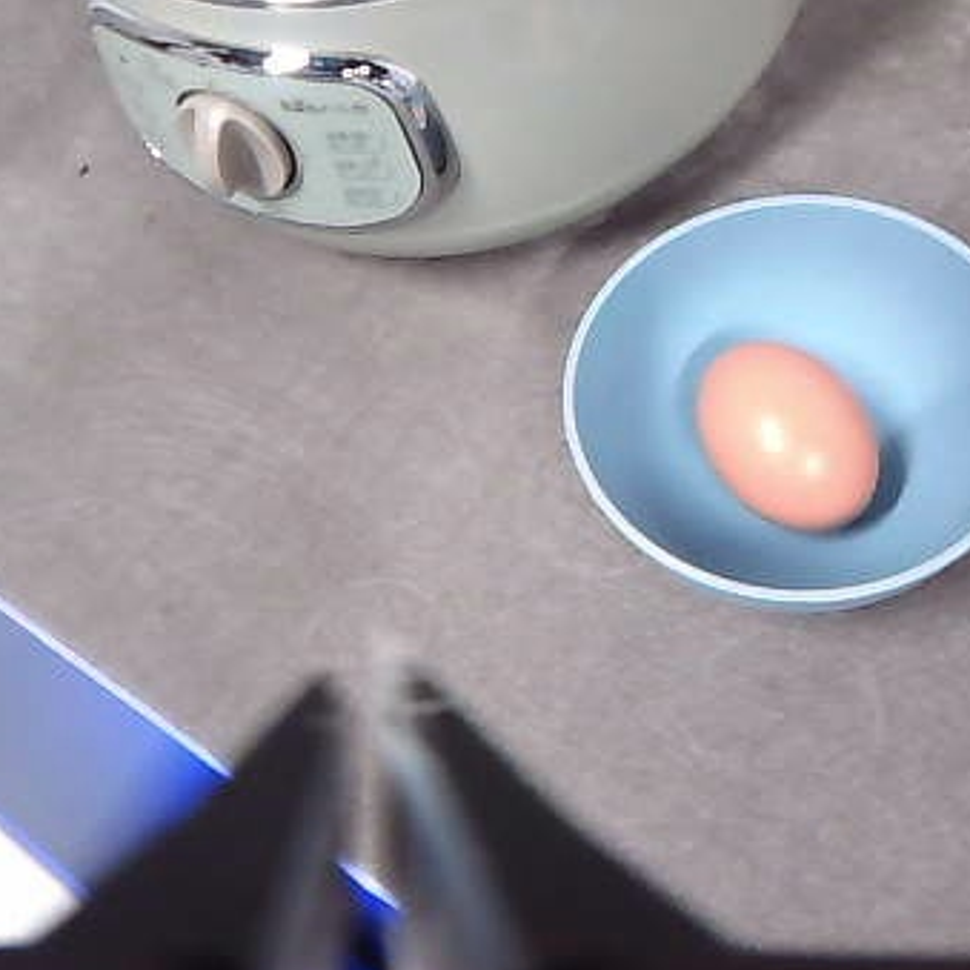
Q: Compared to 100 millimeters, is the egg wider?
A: Nope.
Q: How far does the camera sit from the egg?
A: 356 millimeters.
